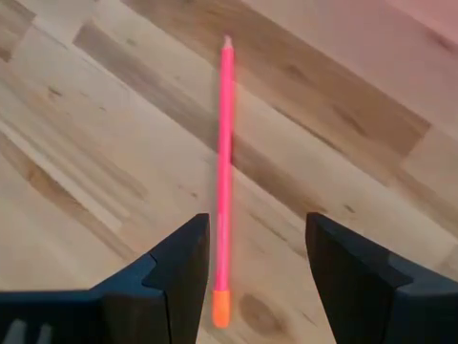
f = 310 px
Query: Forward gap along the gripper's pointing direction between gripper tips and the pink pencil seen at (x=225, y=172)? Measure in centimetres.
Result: About 9.0cm
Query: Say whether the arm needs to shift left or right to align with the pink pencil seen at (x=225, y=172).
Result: Left
